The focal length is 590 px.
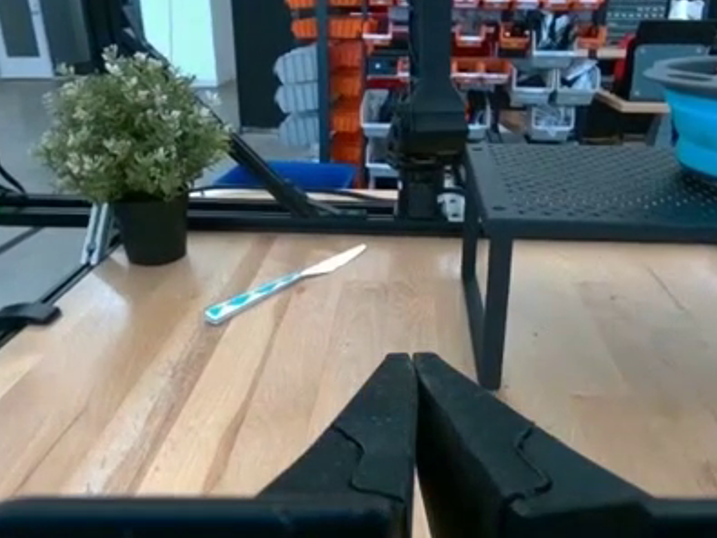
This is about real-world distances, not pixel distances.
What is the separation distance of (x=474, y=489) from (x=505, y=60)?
2366 mm

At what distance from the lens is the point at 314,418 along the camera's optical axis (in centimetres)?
40.9

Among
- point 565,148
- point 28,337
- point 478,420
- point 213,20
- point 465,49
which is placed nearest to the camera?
point 478,420

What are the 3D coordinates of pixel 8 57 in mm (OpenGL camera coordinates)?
(-3045, 1836, -5018)

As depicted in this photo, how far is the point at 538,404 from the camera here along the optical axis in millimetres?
423

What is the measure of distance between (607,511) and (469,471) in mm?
30

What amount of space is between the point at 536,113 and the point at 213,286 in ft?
6.334

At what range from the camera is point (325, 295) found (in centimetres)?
58.4

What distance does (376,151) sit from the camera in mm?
2452

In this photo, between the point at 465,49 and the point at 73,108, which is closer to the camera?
the point at 73,108

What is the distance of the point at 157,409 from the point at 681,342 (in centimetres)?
43.2

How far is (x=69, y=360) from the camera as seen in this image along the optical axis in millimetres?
475

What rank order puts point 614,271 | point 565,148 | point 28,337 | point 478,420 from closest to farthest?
point 478,420 → point 28,337 → point 565,148 → point 614,271

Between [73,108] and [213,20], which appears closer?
[73,108]

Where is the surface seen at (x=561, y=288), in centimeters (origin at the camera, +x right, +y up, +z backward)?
(20.6, -2.0, -59.5)

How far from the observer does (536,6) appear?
2104mm

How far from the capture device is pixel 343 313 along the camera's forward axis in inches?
21.59

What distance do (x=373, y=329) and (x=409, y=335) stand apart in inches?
1.28

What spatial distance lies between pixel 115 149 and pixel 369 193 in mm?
390

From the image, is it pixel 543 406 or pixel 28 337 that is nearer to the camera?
pixel 543 406

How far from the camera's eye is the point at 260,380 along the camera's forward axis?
451mm

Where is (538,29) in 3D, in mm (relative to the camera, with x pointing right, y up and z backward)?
(658, 875, -2153)

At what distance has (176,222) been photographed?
2.079 ft
